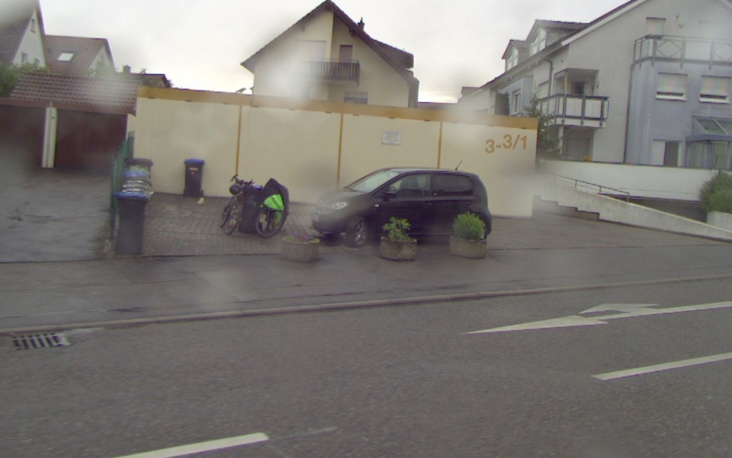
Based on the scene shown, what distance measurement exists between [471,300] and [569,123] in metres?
26.1

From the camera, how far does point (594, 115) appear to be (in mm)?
31528

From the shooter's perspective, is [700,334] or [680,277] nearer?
[700,334]

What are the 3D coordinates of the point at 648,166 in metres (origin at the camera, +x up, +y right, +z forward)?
(2.61, 11.91, 29.74)

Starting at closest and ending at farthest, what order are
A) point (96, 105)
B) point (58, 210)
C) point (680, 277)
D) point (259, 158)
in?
point (680, 277), point (58, 210), point (259, 158), point (96, 105)

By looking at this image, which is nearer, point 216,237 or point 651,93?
point 216,237

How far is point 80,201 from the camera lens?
15565 millimetres

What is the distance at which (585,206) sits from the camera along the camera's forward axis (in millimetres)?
24408

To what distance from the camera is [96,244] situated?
1074 centimetres

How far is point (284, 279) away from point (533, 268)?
4279mm

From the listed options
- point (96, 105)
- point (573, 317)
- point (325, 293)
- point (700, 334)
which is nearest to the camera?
point (700, 334)

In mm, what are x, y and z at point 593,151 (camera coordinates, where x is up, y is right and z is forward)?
(3558, 10594, 32626)

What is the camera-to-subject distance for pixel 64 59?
166 ft

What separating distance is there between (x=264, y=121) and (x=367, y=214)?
7720mm

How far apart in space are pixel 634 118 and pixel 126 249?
88.4ft

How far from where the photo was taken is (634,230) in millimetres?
18120

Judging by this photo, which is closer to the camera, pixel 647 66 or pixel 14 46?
pixel 647 66

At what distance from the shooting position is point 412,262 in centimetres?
1117

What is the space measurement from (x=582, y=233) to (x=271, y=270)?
31.2 feet

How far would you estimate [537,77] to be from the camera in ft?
118

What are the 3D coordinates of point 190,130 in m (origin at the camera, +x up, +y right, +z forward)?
(2.73, -5.10, 19.06)

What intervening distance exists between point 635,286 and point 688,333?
3233mm

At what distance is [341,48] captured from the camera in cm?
4039
